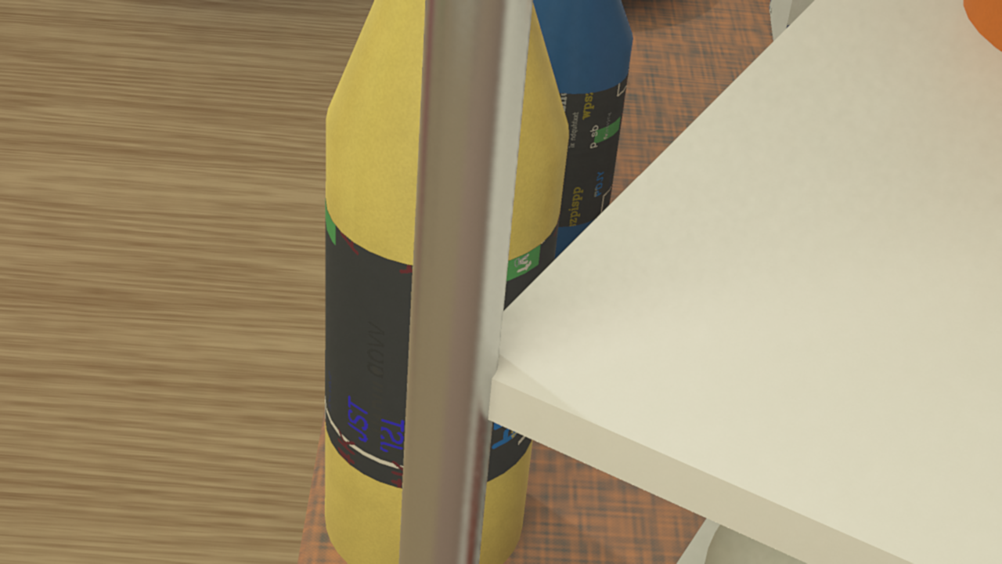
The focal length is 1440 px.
From where the camera stands, is point x=368, y=377 or point x=518, y=340 closer?
point x=518, y=340

Need depth of point x=557, y=34 from the camera. [mm] Roughly is fine.
about 499 mm

So how far is point x=602, y=19 from point x=747, y=410? [mm] Roughly is fine.
about 310 mm

Say how much deeper point x=602, y=19 sits than point x=747, y=410. [mm] Roughly is fine.
about 290 mm

Compute the depth of point x=365, y=265 in camera coordinates. [mm] Roughly is fine.
about 353 mm

distance camera point x=326, y=330
[mm] Roughly is fine.
about 385 mm

